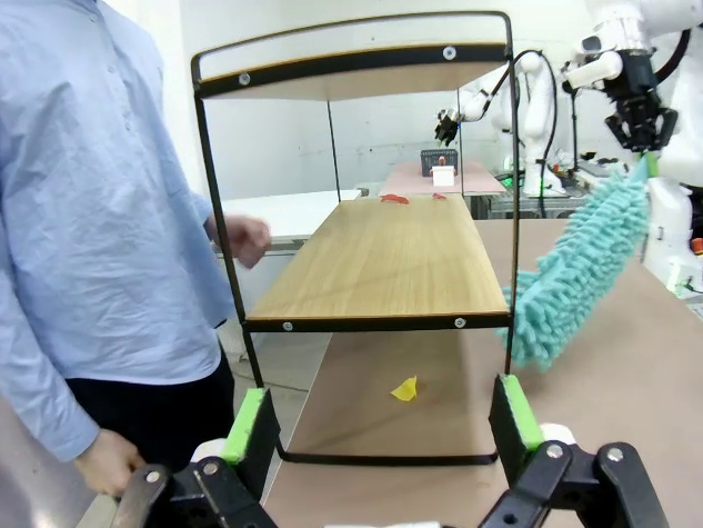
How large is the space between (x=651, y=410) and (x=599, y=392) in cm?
6.9

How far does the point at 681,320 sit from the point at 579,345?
0.211m

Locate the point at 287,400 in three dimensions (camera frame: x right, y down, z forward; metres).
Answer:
(-0.296, 0.625, 1.759)

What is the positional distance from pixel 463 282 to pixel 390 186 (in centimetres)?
181.5

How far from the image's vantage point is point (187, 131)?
1.770 m

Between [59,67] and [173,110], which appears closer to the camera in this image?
[59,67]

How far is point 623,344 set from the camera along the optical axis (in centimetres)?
45.4

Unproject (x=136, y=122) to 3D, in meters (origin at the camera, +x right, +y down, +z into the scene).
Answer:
(-0.292, -0.192, 0.469)

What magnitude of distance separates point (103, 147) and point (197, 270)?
248mm

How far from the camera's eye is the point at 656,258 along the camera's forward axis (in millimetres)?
779

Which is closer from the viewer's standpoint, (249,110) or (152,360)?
(152,360)

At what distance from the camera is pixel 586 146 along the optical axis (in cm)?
314.5

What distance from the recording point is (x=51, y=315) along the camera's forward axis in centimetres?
36.7

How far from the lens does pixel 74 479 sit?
112.2cm

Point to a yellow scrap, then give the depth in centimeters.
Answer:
(404, 388), 43.9 centimeters

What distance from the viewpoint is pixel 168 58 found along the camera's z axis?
1.629 m

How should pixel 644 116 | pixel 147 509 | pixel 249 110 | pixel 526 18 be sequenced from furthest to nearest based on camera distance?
pixel 526 18, pixel 249 110, pixel 644 116, pixel 147 509

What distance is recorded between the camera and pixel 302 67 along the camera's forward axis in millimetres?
226
